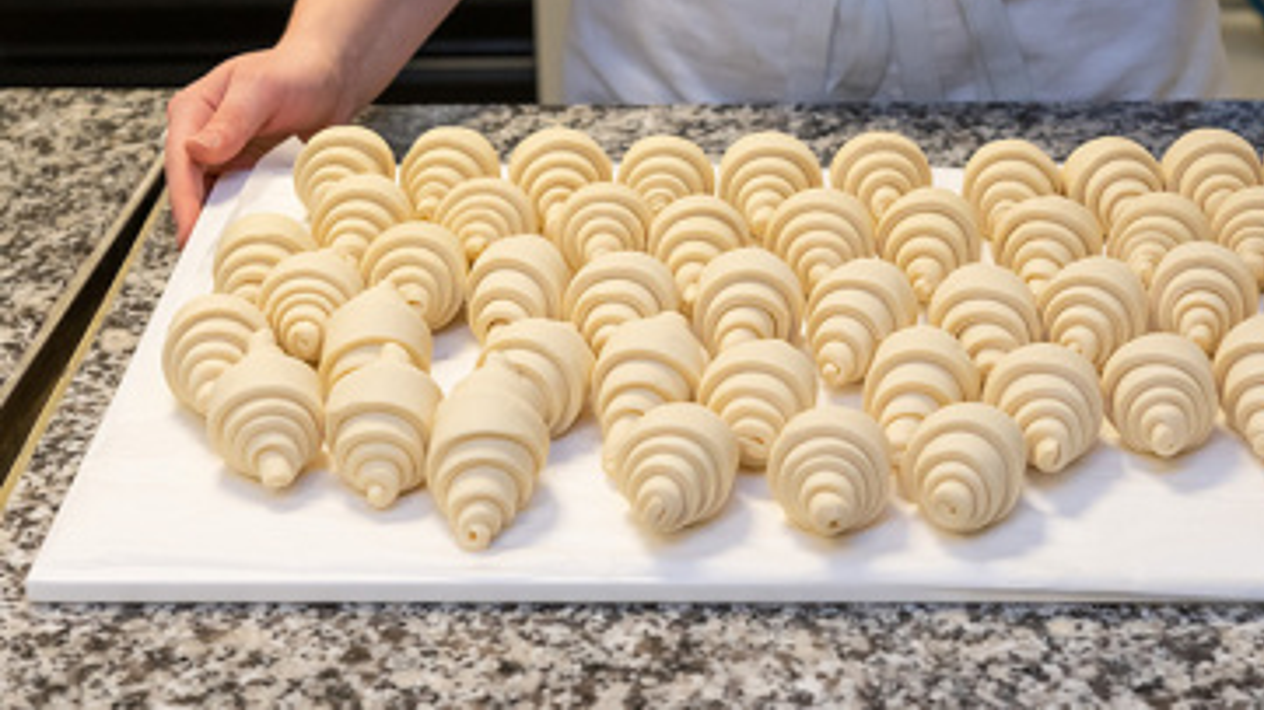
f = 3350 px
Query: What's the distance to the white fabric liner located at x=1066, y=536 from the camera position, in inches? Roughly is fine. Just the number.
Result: 58
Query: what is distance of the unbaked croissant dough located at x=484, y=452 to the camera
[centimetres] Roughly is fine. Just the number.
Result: 148
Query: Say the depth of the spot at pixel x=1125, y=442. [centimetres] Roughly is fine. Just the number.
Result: 154
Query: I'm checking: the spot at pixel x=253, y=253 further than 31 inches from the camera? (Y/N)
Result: Y
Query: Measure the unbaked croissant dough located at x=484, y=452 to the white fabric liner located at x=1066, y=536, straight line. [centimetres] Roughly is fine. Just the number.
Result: 26
